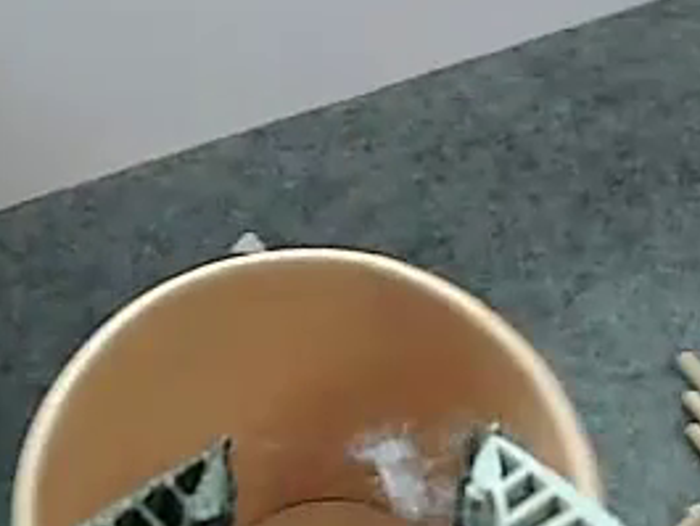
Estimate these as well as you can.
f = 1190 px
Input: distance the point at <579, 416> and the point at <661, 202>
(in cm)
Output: roughly 7.8 cm
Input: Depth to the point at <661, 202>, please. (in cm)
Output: roughly 38.2 cm
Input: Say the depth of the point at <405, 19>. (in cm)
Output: roughly 41.4 cm
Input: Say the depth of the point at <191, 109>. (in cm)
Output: roughly 41.4 cm
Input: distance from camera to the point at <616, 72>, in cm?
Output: roughly 41.0 cm
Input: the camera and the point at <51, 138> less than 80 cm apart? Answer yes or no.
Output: yes
